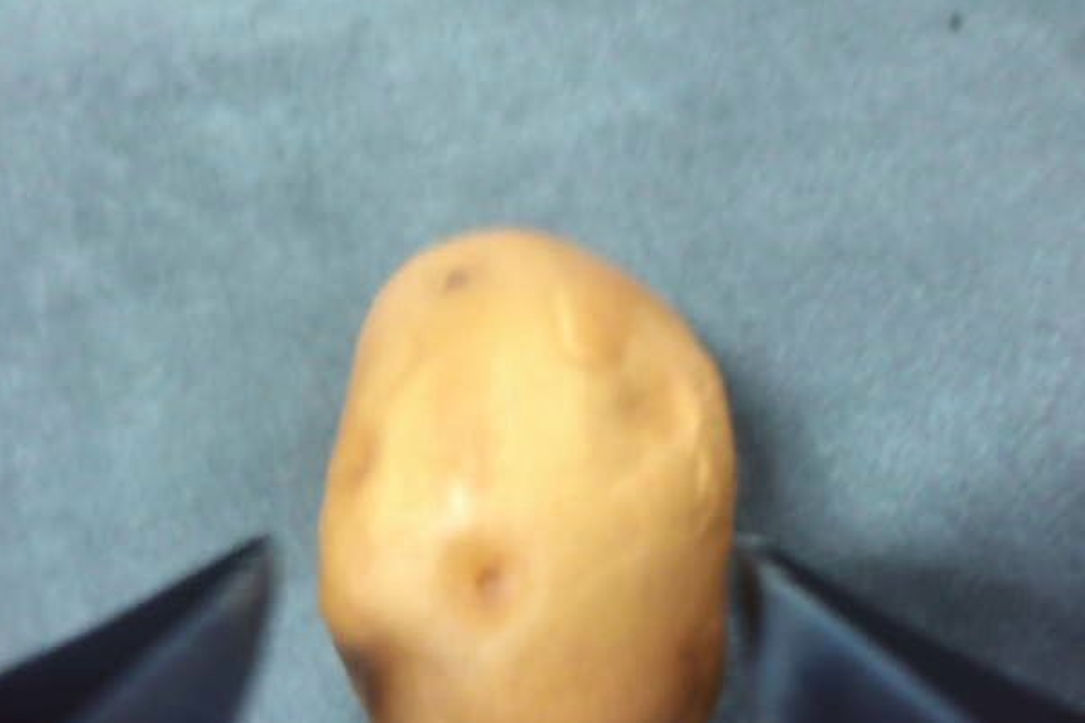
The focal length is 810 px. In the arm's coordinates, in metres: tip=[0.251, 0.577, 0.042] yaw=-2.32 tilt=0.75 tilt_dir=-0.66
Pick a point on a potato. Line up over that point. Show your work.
Potato: pixel (533, 511)
Spot straight below the gripper: (519, 555)
Error right in the image ≈ 0.003 m
Error up in the image ≈ -0.002 m
Image right, in the arm's axes = (cos(yaw), sin(yaw)) = (cos(-2.32), sin(-2.32)) = (-0.681, -0.732)
Image up, in the arm's axes = (-sin(yaw), cos(yaw)) = (0.732, -0.681)
Move = error right * image right + error up * image up = 0.003 * (-0.681, -0.732) + (-0.002) * (0.732, -0.681) = (-0.004, -0.001) m
New position = tip + move = (0.251, 0.577) + (-0.004, -0.001) = (0.247, 0.576) m
Length of the move = sqrt((-0.004)^2 + (-0.001)^2) = 0.004 m
Lined up before the move (within 0.02 m)? 0.004 < 0.02, so yes
